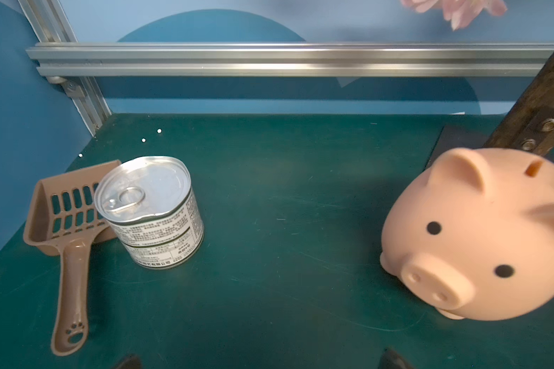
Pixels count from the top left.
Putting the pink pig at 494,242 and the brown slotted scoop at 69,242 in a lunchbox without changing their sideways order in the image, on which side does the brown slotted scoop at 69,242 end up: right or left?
left
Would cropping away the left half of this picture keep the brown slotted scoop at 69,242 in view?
no
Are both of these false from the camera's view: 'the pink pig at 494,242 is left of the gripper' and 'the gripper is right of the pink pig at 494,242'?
yes
